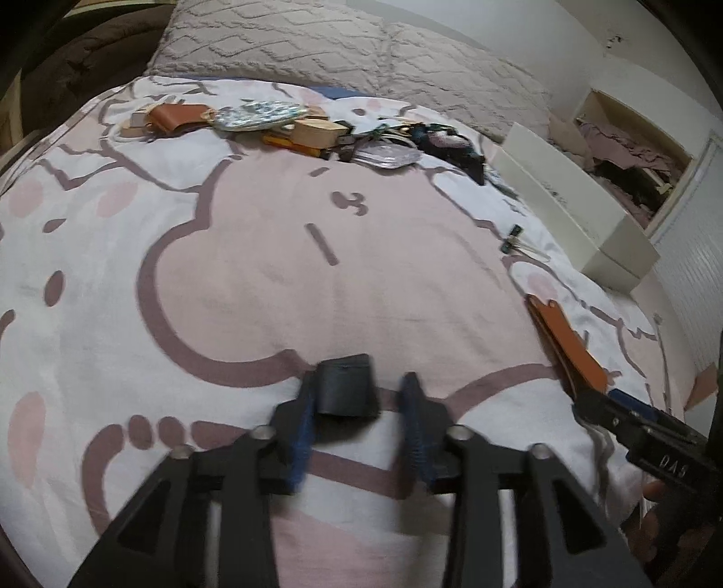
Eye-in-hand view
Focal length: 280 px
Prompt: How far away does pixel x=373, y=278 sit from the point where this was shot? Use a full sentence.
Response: From the lens, pixel x=373, y=278 is about 15.5 centimetres away.

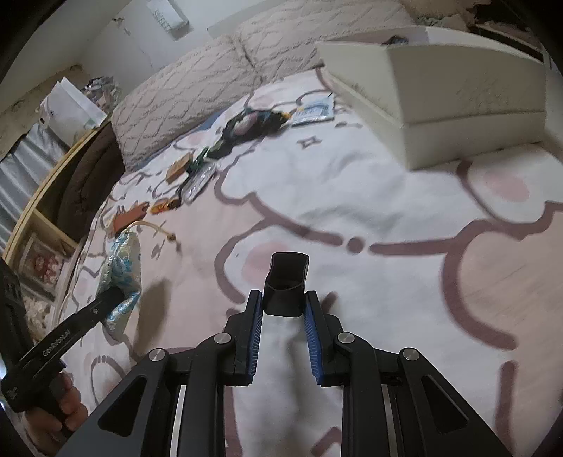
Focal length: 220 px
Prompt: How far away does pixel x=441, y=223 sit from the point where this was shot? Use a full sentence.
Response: From the lens, pixel x=441, y=223 is about 12.0 centimetres away.

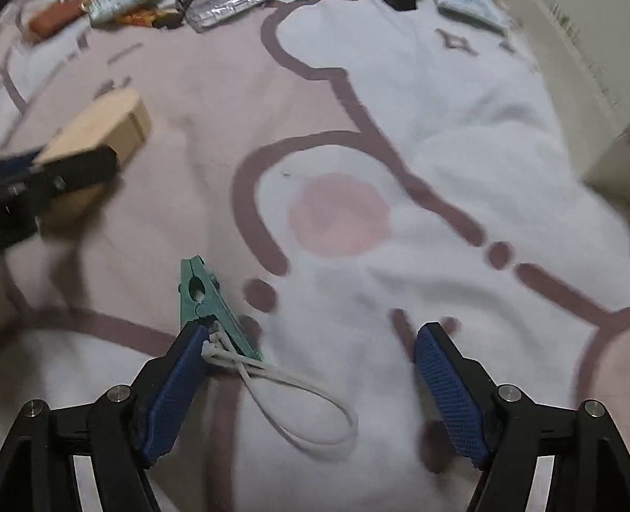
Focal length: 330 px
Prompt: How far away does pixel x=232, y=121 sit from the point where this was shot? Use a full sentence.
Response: From the lens, pixel x=232, y=121 is about 16.0 centimetres away.

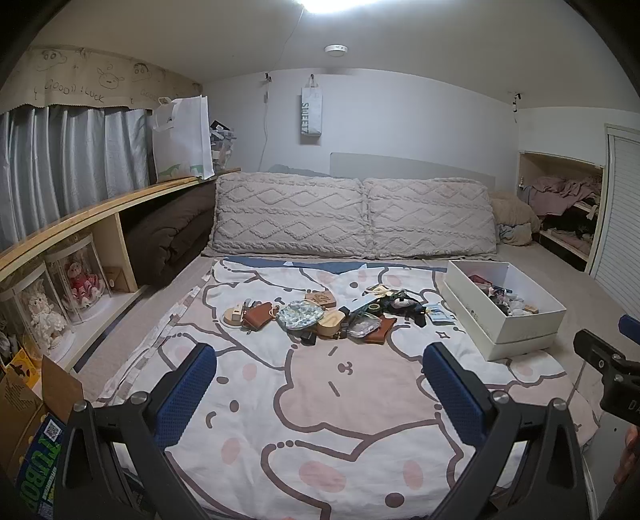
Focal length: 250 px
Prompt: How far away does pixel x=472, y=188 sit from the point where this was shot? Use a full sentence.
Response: From the lens, pixel x=472, y=188 is about 99.1 centimetres away.

